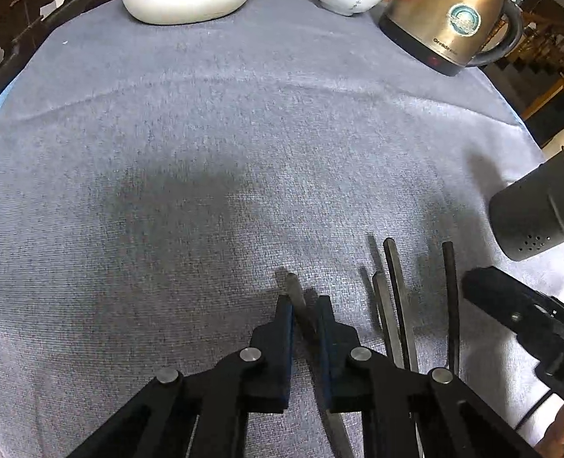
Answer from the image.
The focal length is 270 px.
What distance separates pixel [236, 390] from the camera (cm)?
6.1

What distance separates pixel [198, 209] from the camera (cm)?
13.6

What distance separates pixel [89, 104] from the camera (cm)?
14.3

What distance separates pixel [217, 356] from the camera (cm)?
11.0

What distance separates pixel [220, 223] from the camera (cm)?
13.5

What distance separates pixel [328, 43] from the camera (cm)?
23.4

